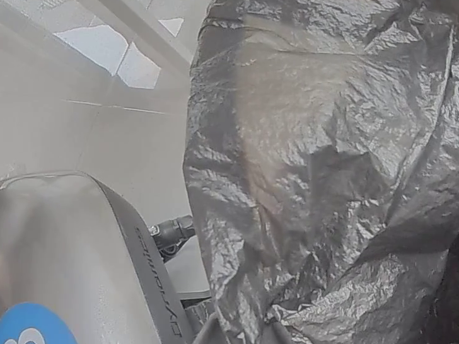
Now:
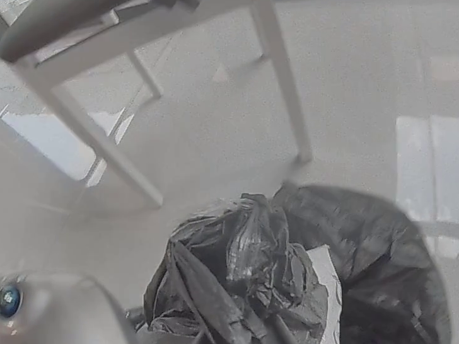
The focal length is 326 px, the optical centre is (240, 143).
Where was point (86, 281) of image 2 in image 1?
[86, 182]
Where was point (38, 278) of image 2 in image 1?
[24, 183]
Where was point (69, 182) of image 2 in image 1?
[100, 72]
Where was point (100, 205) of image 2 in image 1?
[134, 92]
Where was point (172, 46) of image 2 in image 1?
out of view
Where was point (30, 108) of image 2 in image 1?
[58, 2]
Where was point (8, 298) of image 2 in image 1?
out of view
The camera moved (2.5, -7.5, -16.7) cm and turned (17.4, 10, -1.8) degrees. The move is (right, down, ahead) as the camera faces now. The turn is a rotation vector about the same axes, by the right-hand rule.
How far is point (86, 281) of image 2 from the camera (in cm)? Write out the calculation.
Same point in image 1: (86, 182)
Lens distortion: too large to triangulate
Depth: about 36.9 cm
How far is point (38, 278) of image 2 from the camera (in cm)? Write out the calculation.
Same point in image 1: (24, 183)
Lens distortion: too large to triangulate
Depth: about 35.0 cm
